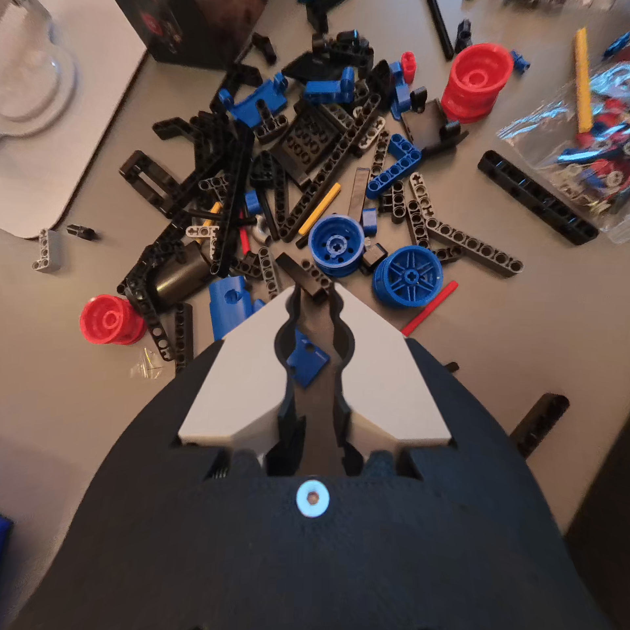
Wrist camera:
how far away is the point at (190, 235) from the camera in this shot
About 17.1 cm.
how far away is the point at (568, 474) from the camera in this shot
About 12.8 cm.
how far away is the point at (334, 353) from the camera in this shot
About 15.5 cm.
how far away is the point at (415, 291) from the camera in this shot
About 13.8 cm.
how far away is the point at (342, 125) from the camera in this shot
About 16.6 cm.
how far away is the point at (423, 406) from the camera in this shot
About 7.1 cm.
